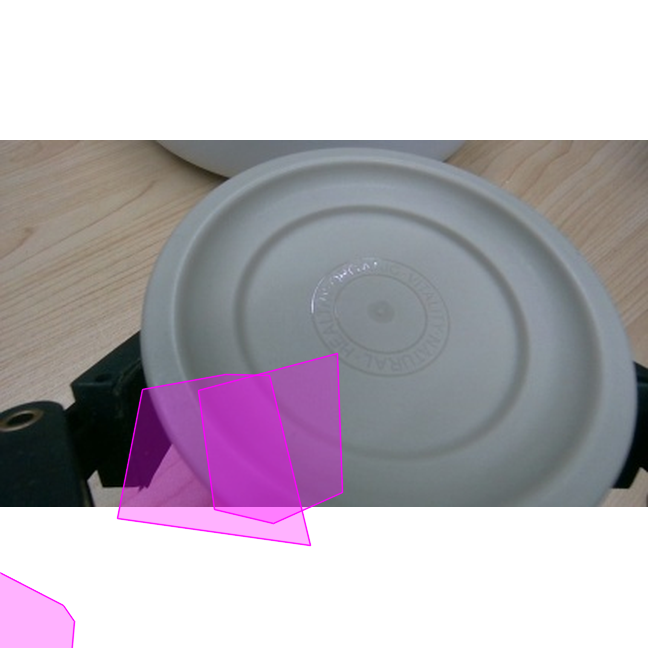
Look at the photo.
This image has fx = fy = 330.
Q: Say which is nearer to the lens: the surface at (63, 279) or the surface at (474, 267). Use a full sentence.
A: Between the surface at (474, 267) and the surface at (63, 279), the nearer to the camera turns out to be the surface at (474, 267).
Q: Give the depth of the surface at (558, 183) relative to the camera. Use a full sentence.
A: From where the picture was taken, the surface at (558, 183) is about 22.0cm away.
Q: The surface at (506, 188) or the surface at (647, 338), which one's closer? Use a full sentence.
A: Between the surface at (506, 188) and the surface at (647, 338), the nearer to the camera turns out to be the surface at (647, 338).
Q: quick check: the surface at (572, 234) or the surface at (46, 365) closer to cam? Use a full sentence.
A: Measured from the camera, the closer of the surface at (572, 234) and the surface at (46, 365) is the surface at (46, 365).
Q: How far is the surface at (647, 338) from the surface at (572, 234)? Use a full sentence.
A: The surface at (647, 338) and the surface at (572, 234) sit about 7.0cm from each other.
